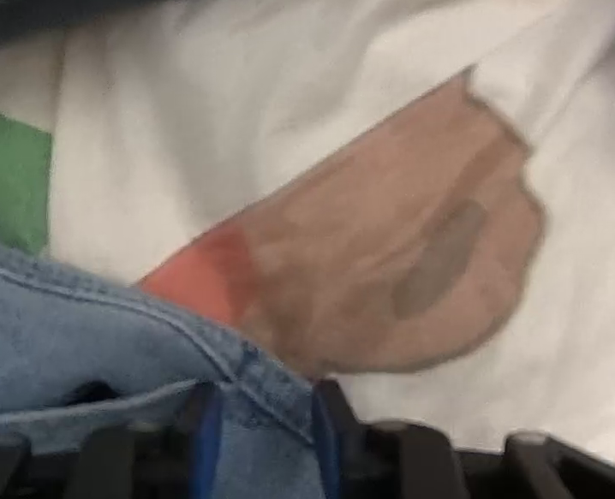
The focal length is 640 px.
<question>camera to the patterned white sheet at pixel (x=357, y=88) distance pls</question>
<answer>14.9 centimeters, roughly.</answer>
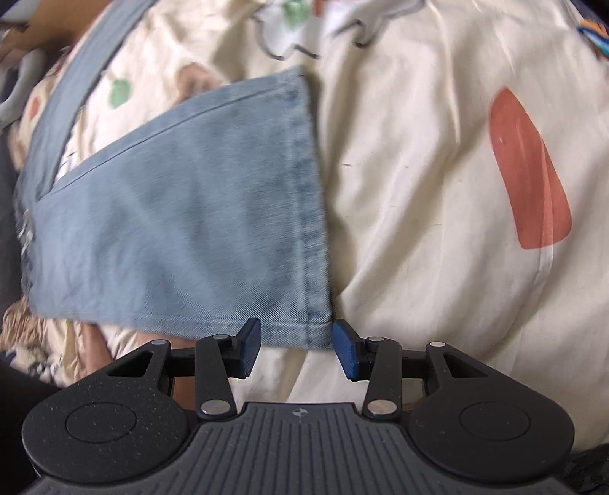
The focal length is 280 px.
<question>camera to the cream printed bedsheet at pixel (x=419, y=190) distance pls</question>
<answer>15.7 centimeters, roughly.</answer>
